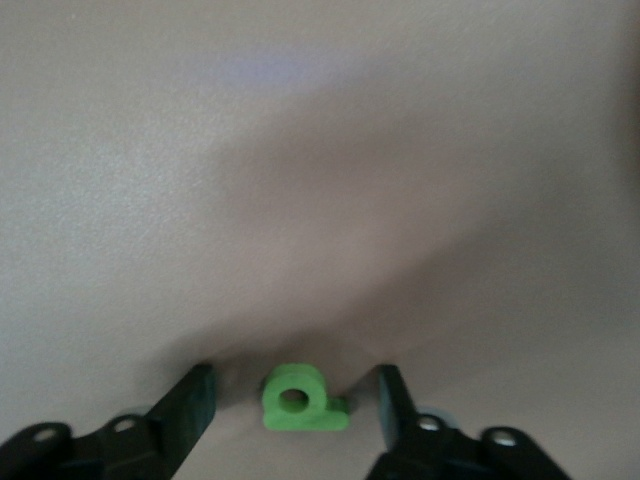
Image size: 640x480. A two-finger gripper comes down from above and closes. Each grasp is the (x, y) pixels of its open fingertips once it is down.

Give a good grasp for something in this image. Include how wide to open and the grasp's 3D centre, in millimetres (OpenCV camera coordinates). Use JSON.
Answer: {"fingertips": [[306, 339], [306, 444]], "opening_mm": 45, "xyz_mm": [-6, 58, 148]}

